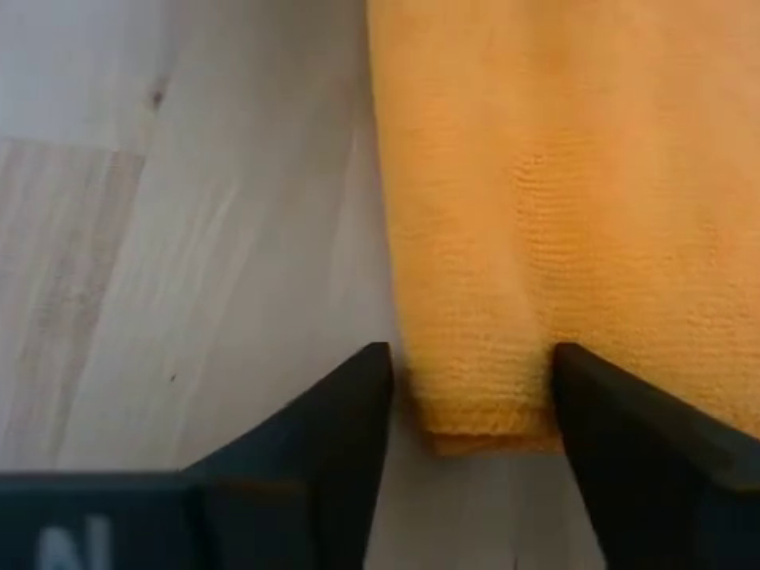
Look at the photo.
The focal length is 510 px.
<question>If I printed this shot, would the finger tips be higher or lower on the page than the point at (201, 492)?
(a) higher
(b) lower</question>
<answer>a</answer>
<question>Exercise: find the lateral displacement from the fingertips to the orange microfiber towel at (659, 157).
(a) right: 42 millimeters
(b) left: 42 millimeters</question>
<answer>a</answer>
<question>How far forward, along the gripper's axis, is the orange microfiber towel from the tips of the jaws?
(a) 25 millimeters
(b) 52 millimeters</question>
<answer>a</answer>
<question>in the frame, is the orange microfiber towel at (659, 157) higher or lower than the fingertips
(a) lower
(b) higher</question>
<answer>b</answer>
